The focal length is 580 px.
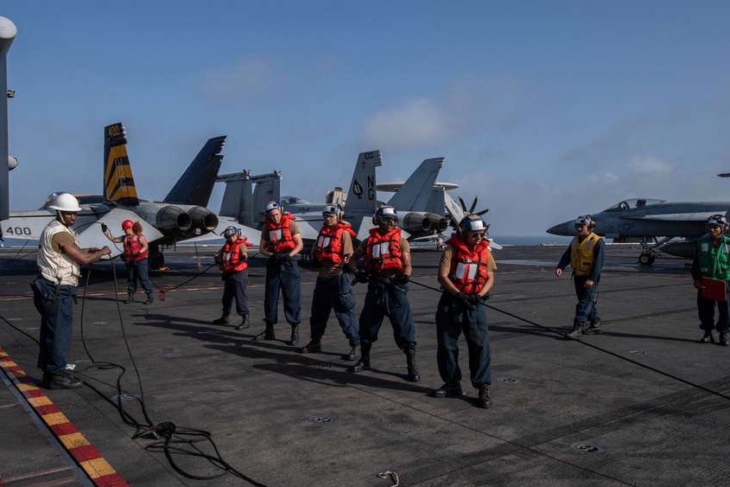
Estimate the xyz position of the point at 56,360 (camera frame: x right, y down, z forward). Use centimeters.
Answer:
(-328, 124, 608)

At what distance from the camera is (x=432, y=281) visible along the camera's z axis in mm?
19410

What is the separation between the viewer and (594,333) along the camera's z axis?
9.94 metres

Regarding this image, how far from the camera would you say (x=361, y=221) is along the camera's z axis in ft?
79.2

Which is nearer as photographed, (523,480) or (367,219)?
(523,480)

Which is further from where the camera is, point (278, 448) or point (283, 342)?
point (283, 342)

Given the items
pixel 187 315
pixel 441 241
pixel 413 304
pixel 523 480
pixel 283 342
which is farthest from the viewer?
pixel 441 241

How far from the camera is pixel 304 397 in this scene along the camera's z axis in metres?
6.03

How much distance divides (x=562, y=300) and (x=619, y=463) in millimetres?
10632

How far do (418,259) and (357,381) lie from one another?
25897mm

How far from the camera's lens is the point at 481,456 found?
4.46m

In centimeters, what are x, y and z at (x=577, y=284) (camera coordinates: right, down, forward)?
(351, 67, 980)

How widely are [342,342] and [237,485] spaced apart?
516cm

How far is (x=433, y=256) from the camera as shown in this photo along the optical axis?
1449 inches

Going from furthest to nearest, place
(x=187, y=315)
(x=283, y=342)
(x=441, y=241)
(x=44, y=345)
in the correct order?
(x=441, y=241) > (x=187, y=315) > (x=283, y=342) > (x=44, y=345)

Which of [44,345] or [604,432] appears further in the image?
[44,345]

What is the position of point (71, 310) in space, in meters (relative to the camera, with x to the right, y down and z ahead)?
(-3.21, 0.74, 6.25)

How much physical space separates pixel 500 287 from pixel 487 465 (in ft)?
45.4

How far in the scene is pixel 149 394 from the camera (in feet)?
20.0

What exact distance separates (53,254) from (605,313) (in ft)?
34.2

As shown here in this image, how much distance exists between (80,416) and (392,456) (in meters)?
2.93

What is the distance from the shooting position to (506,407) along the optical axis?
5.74 meters

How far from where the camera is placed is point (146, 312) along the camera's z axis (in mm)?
12001
